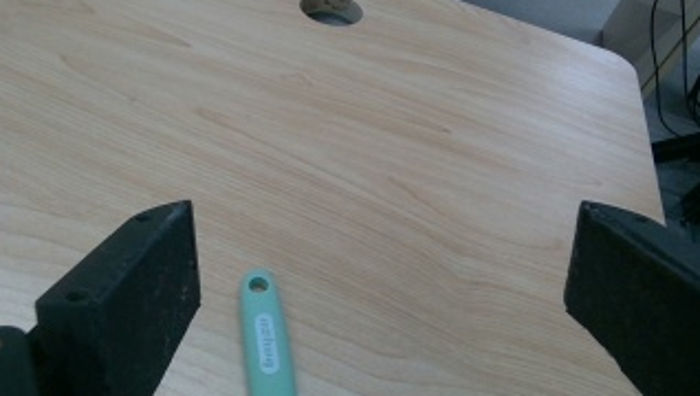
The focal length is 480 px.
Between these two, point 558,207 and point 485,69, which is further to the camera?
point 485,69

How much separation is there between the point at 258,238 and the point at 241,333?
48 mm

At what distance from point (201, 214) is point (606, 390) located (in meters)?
0.20

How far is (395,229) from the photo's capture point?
244 mm

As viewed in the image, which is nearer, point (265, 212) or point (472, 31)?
point (265, 212)

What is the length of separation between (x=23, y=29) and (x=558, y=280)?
1.137 ft

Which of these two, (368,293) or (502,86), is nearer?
(368,293)

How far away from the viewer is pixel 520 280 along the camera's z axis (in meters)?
0.24

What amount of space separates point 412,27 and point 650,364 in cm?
33.7

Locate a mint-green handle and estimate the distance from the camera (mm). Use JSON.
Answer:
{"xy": [271, 366], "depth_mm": 179}

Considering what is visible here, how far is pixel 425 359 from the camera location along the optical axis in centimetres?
20.2

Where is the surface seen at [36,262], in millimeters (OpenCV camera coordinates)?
(-132, 27, 198)

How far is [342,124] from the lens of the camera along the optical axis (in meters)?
0.29

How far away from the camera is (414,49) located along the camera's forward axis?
355mm

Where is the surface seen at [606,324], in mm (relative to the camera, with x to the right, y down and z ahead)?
(46, 23, 87)

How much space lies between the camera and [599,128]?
1.098 feet

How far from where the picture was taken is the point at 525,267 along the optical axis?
0.799 feet

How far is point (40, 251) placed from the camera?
0.661 ft
